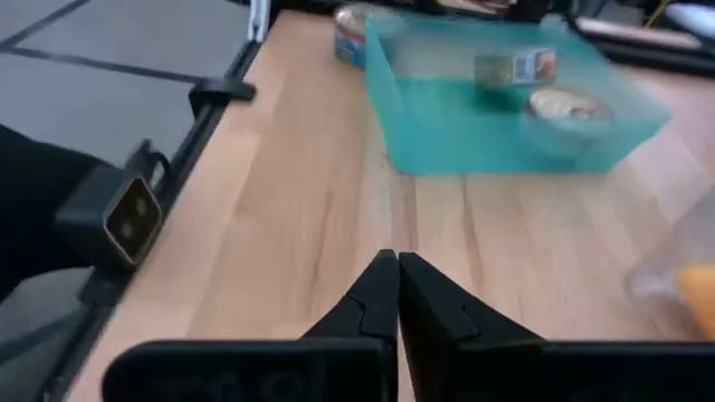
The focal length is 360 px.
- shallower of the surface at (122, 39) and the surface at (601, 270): the surface at (601, 270)
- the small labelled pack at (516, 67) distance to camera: 13.9 inches
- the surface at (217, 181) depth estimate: 11.2 inches
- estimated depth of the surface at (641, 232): 12.2 inches
